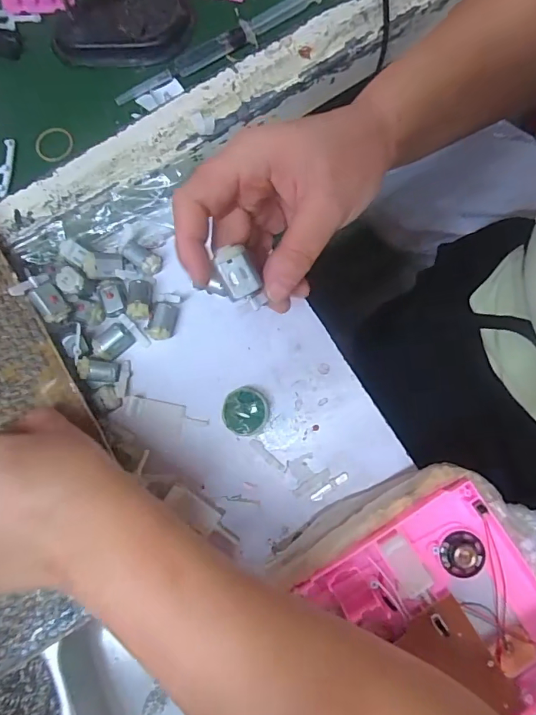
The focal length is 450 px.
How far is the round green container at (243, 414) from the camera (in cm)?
33.0
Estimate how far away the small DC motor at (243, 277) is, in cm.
23.3
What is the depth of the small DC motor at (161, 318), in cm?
34.2
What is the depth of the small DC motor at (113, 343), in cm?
34.0
